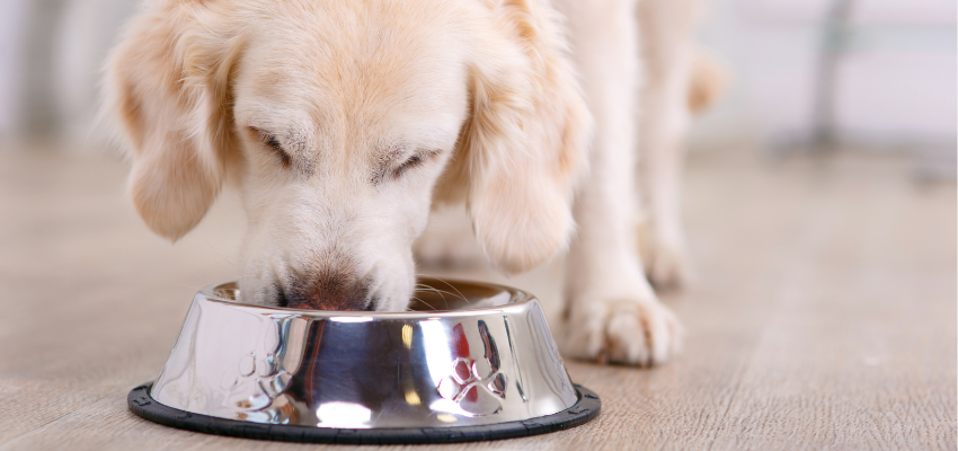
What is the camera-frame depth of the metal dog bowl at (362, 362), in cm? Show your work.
Opposite edges: (126, 397), (600, 397)
True size across the line of sight: about 21.4 cm
Apparent size = 600 - 126 = 474 px
Focal length: about 1950 px
Depth = focal length * true size / apparent size = 1950 * 21.4 / 474 = 88.0 cm
